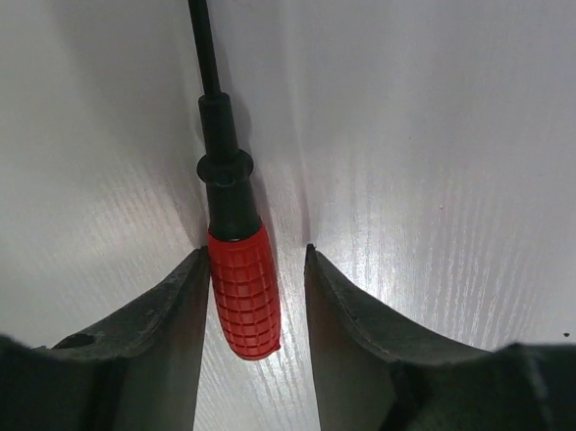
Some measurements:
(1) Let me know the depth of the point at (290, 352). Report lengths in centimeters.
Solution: 19.1
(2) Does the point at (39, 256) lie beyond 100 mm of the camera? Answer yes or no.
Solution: Yes
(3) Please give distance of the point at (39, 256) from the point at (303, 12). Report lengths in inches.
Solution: 4.7
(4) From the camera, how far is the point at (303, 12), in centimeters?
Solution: 10.6
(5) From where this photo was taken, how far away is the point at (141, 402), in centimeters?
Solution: 6.1
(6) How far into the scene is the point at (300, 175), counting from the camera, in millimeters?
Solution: 135
